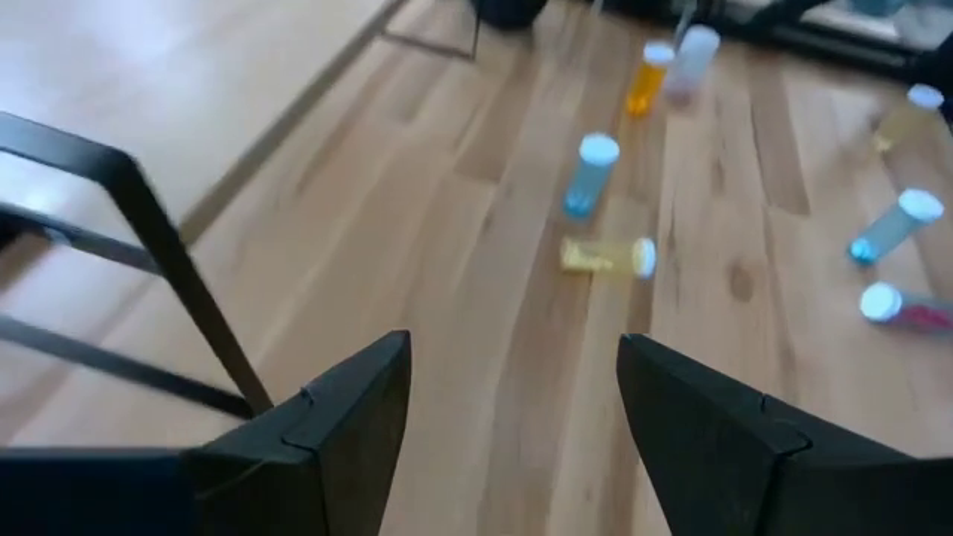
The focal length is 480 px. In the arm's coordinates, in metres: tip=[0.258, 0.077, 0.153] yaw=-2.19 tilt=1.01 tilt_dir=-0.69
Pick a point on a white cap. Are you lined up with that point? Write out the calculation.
White cap: at (882, 300)
Spot straight below the gripper: (459, 516)
Gap right in the picture ≈ 0.301 m
Gap up in the picture ≈ 0.146 m
Picture right, in the arm's axes = (cos(yaw), sin(yaw)) = (cos(-2.19), sin(-2.19)) = (-0.580, -0.814)
Picture up, in the arm's axes = (-sin(yaw), cos(yaw)) = (0.814, -0.580)
Move = gap right * picture right + gap up * picture up = 0.301 * (-0.580, -0.814) + 0.146 * (0.814, -0.580) = (-0.056, -0.330) m
New position = tip + move = (0.258, 0.077) + (-0.056, -0.330) = (0.202, -0.253) m
Length of the move = sqrt((-0.056)^2 + (-0.330)^2) = 0.335 m
Lined up (within 0.02 m)? 0.335 >= 0.02, so no
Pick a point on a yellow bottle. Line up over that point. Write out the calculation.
Yellow bottle: at (657, 52)
Spot straight below the gripper: (459, 516)
Gap right in the picture ≈ 0.165 m
Gap up in the picture ≈ 0.377 m
Picture right, in the arm's axes = (cos(yaw), sin(yaw)) = (cos(-2.19), sin(-2.19)) = (-0.580, -0.814)
Picture up, in the arm's axes = (-sin(yaw), cos(yaw)) = (0.814, -0.580)
Move = gap right * picture right + gap up * picture up = 0.165 * (-0.580, -0.814) + 0.377 * (0.814, -0.580) = (0.211, -0.353) m
New position = tip + move = (0.258, 0.077) + (0.211, -0.353) = (0.469, -0.276) m
Length of the move = sqrt(0.211^2 + (-0.353)^2) = 0.411 m
Lined up to begin with (within 0.02 m)? 0.411 >= 0.02, so no
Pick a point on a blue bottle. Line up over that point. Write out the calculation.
Blue bottle: at (597, 148)
Spot straight below the gripper: (459, 516)
Gap right in the picture ≈ 0.086 m
Gap up in the picture ≈ 0.227 m
Picture right, in the arm's axes = (cos(yaw), sin(yaw)) = (cos(-2.19), sin(-2.19)) = (-0.580, -0.814)
Picture up, in the arm's axes = (-sin(yaw), cos(yaw)) = (0.814, -0.580)
Move = gap right * picture right + gap up * picture up = 0.086 * (-0.580, -0.814) + 0.227 * (0.814, -0.580) = (0.135, -0.202) m
New position = tip + move = (0.258, 0.077) + (0.135, -0.202) = (0.393, -0.125) m
Length of the move = sqrt(0.135^2 + (-0.202)^2) = 0.243 m
Lined up to begin with (within 0.02 m)? 0.243 >= 0.02, so no
